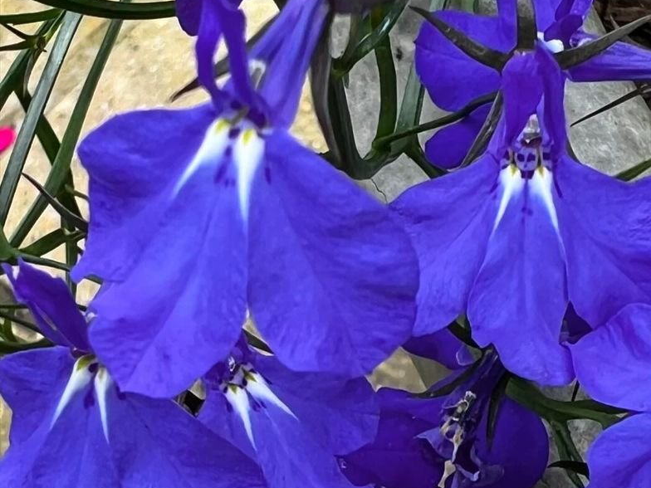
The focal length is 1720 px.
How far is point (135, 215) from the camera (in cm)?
9.5
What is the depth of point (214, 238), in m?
0.095
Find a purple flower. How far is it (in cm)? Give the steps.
Pixel: (237, 229)
Endpoints: (210, 31), (287, 367)
Size in pixels = sqrt((287 - 210)^2 + (367 - 31)^2) = 345 px
Actual size ≈ 1.9 cm
Distance = focal length * actual size / size in pixels = 1720 * 1.9 / 345 = 9.5 cm
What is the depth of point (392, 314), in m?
0.093
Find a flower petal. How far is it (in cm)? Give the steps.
Pixel: (326, 266)
Endpoints: (279, 130), (362, 374)
Size in pixels = sqrt((362 - 279)^2 + (374 - 130)^2) = 258 px
Actual size ≈ 1.4 cm
Distance = focal length * actual size / size in pixels = 1720 * 1.4 / 258 = 9.3 cm
